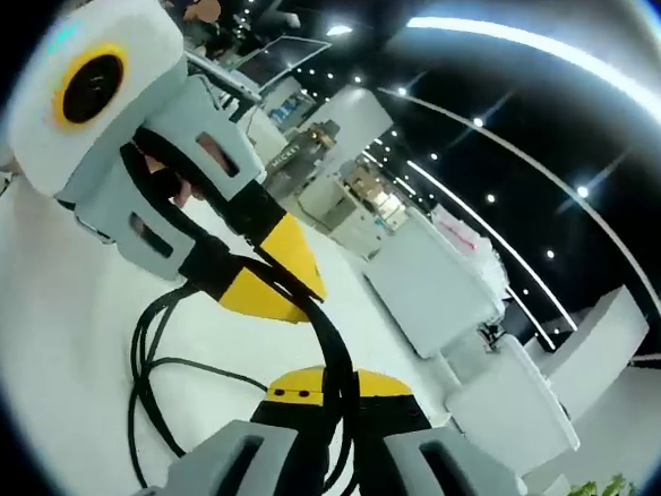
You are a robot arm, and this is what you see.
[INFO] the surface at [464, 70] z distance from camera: 2011 mm
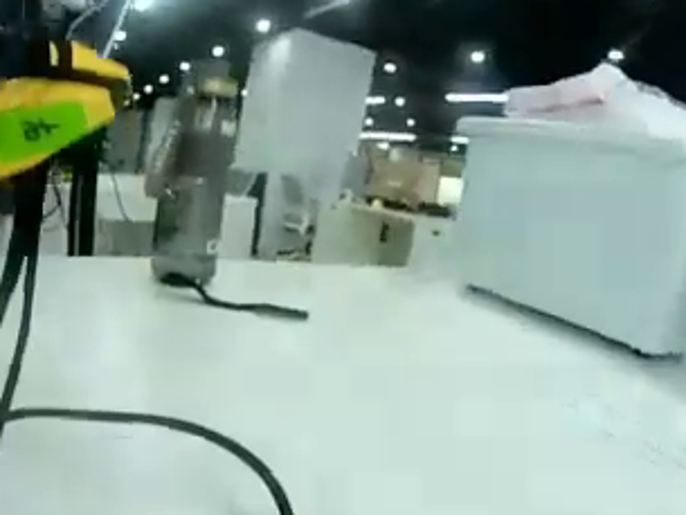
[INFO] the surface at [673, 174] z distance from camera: 466 mm
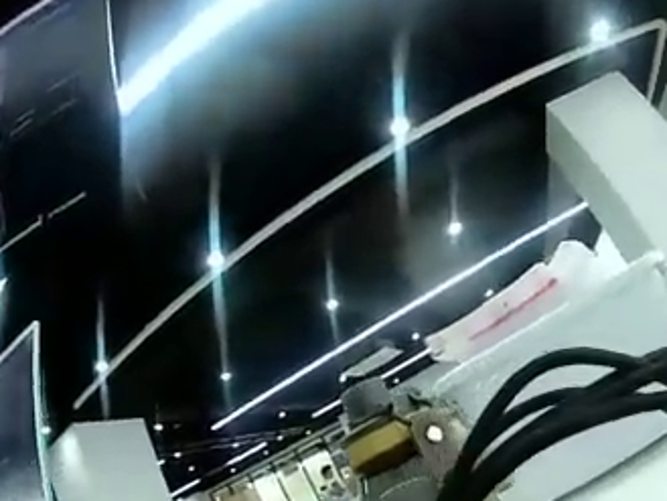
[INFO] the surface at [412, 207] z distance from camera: 3917 mm
